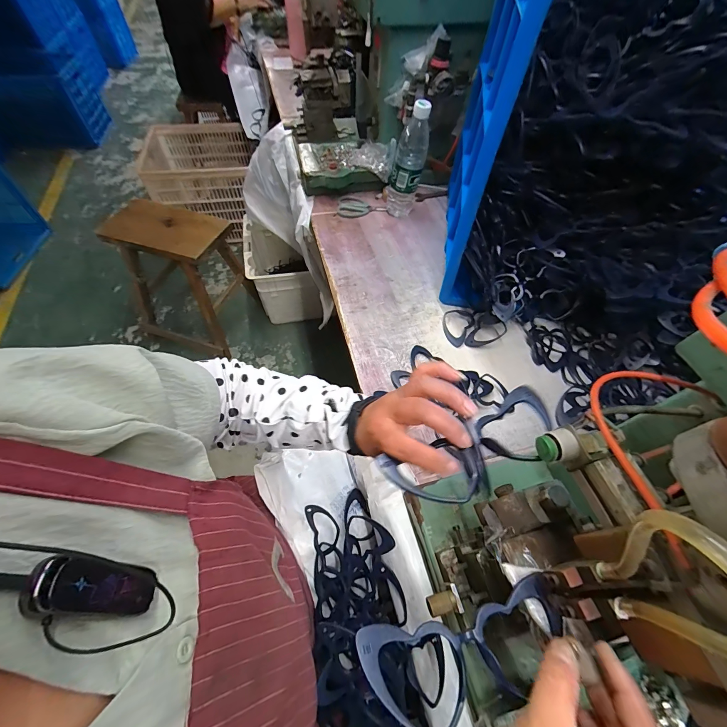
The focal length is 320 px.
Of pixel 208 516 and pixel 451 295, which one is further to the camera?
pixel 451 295

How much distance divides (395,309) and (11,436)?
55.5 centimetres

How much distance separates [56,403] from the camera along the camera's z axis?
0.180 metres

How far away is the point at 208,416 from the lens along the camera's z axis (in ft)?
1.041

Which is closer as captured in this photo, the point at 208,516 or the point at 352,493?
the point at 208,516

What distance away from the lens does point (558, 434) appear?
8.93 inches

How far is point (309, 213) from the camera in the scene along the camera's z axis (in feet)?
2.665

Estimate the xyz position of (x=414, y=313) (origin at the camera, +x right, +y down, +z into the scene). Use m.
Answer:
(0.101, -0.099, 0.640)

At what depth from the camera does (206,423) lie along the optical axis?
12.44 inches

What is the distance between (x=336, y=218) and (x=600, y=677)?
83.0 centimetres

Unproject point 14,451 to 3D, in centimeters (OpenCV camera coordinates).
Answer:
(-18.0, 4.5, 16.8)

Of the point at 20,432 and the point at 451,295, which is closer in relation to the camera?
the point at 20,432

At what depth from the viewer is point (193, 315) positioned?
1608 mm

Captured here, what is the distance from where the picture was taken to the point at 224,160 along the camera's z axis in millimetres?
1898

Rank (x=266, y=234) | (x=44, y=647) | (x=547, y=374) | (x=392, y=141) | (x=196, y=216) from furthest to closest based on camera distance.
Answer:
(x=266, y=234)
(x=196, y=216)
(x=392, y=141)
(x=547, y=374)
(x=44, y=647)

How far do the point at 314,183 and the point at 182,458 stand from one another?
2.368 feet

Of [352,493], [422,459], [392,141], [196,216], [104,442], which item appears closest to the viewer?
[104,442]

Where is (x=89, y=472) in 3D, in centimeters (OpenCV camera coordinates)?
(-16.1, 6.4, 19.1)

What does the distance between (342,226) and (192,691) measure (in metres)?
0.774

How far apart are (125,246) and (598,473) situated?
1339 mm

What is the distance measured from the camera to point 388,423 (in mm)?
270

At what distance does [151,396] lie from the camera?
242 millimetres

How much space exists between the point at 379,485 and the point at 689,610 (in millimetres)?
335
